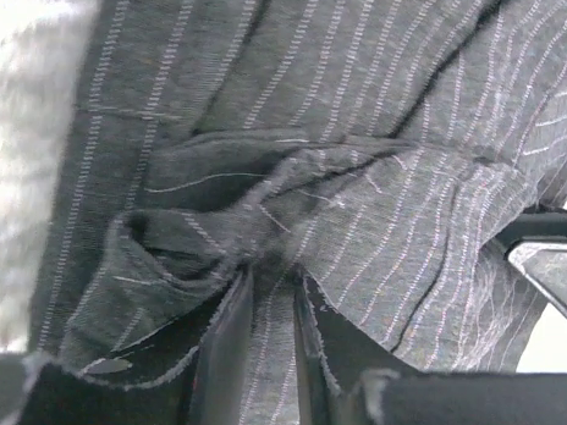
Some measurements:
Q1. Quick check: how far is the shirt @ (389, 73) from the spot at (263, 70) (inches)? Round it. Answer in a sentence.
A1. Taking depth into account, the shirt @ (389, 73) and the spot at (263, 70) are 2 in apart.

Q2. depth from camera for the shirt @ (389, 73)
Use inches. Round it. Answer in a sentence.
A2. The shirt @ (389, 73) appears at a camera distance of 6 in.

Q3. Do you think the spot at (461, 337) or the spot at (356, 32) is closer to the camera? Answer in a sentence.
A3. Of the spot at (461, 337) and the spot at (356, 32), the one in front from the camera's view is the spot at (356, 32).

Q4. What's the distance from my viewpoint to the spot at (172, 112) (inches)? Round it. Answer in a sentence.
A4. The depth at the spot at (172, 112) is 5 in.

